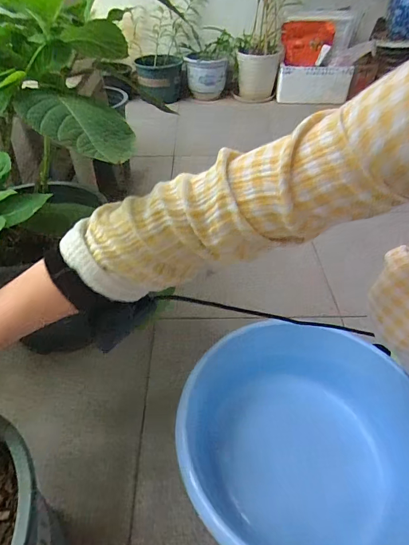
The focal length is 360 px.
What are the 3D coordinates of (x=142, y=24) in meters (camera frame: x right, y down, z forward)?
(-0.289, -1.154, 1.672)

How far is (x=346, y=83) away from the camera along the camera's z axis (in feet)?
5.065

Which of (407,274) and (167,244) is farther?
(407,274)

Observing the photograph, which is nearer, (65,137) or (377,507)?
(65,137)

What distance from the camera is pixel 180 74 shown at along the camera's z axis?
5.758ft

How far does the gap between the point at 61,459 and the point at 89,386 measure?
4.77 inches

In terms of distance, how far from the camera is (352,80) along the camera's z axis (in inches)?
60.46

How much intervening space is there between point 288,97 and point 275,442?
150.9 cm

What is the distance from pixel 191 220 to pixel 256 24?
163.8cm

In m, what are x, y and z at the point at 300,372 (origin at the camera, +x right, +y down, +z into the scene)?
(0.152, 0.158, 0.569)

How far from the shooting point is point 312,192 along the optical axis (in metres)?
0.237

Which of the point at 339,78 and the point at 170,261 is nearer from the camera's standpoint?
the point at 170,261

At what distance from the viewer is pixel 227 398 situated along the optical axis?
0.563 m

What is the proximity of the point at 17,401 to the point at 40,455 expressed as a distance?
12.9 cm

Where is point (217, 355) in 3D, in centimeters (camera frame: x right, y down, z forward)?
(2.0, 13.0, 56.3)

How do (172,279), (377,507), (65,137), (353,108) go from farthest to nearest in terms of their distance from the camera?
1. (377,507)
2. (172,279)
3. (65,137)
4. (353,108)

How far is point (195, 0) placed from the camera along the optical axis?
1553 millimetres

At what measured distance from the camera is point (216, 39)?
5.403ft

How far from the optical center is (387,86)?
20.5 cm

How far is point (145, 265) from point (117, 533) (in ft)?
1.353

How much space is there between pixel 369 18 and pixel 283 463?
170.6 centimetres

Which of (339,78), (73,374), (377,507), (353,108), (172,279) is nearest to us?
(353,108)

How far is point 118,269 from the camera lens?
0.292 meters
